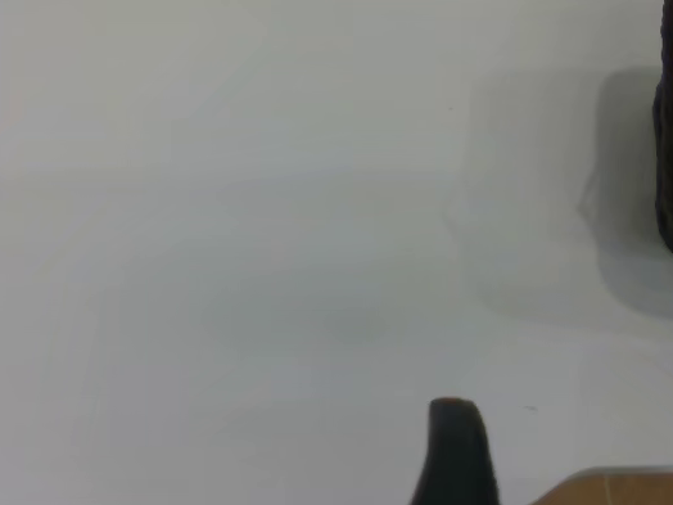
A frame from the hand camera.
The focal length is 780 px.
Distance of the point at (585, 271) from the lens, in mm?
About 524mm from the camera.
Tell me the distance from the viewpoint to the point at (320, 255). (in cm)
The camera is 53.2cm from the point at (320, 255).
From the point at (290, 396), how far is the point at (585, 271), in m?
roughly 0.213m
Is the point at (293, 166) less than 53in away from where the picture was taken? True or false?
true
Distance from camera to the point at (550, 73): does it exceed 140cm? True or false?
false
